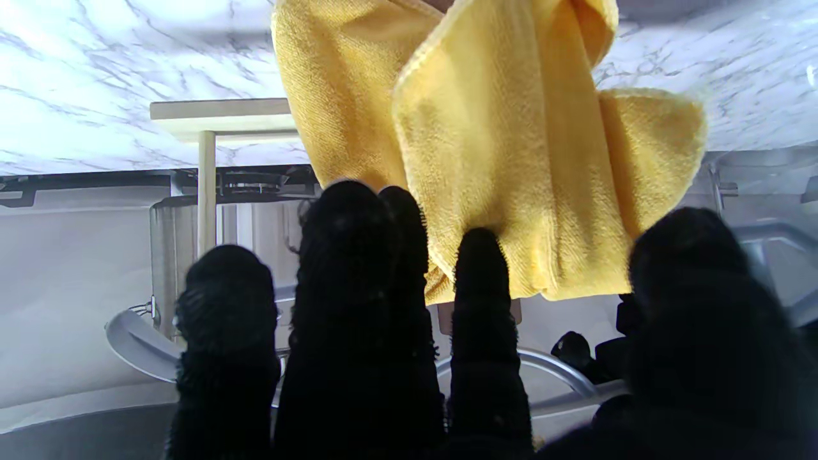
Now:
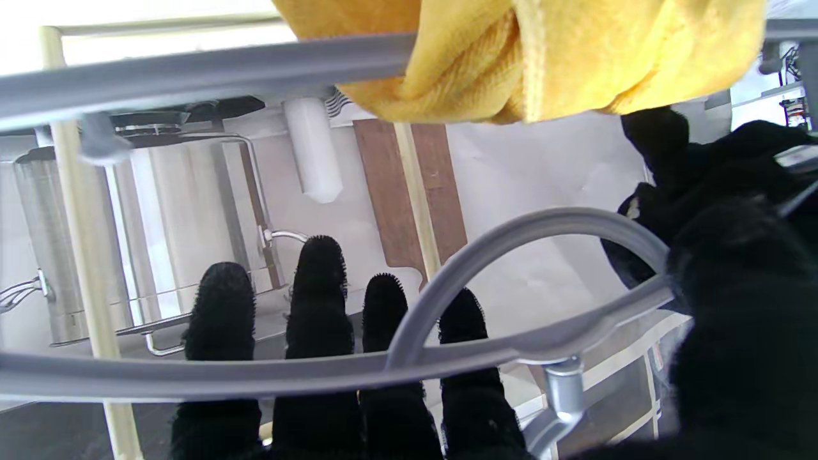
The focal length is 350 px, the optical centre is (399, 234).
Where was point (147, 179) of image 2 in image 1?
[247, 228]
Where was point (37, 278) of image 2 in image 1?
[150, 303]
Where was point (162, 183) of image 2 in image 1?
[257, 233]
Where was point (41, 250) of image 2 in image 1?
[157, 280]
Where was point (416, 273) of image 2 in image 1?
hidden
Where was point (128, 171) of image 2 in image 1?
[233, 220]
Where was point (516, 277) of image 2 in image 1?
hidden
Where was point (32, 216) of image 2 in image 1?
[156, 251]
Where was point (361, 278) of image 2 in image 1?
hidden
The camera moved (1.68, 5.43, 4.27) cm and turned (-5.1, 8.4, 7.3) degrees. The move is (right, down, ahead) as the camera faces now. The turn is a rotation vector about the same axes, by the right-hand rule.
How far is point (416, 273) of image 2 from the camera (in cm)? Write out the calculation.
In image 1: hidden, so can't triangulate
Depth by eye ~ 56.3 cm
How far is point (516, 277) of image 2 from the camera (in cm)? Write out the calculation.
In image 1: hidden, so can't triangulate
Depth by eye ~ 63.6 cm
